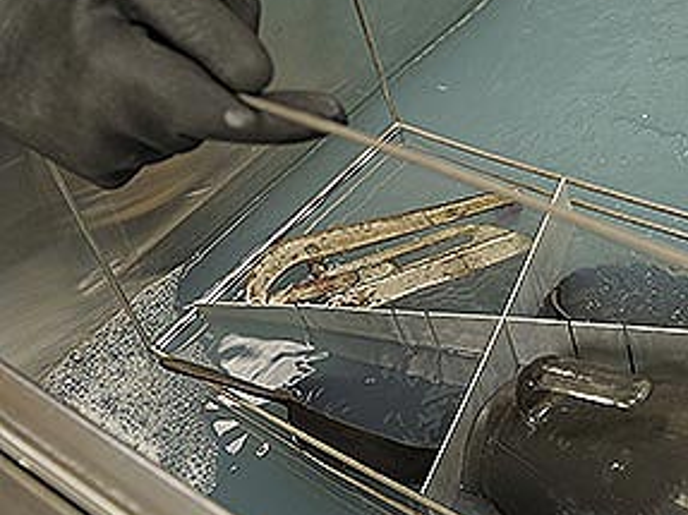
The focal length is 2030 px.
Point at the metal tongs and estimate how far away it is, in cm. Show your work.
Location: (384, 264)
Opposite edges: (245, 286), (523, 235)
Apparent size = sqrt((523 - 245)**2 + (286 - 235)**2) = 283 px
True size ~ 20.4 cm
Depth = focal length * true size / apparent size = 2030 * 20.4 / 283 = 146.3 cm
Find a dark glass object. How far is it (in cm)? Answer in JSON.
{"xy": [665, 487], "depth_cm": 120.6}
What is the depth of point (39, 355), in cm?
151.1
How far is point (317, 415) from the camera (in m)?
1.352
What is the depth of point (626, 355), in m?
1.319
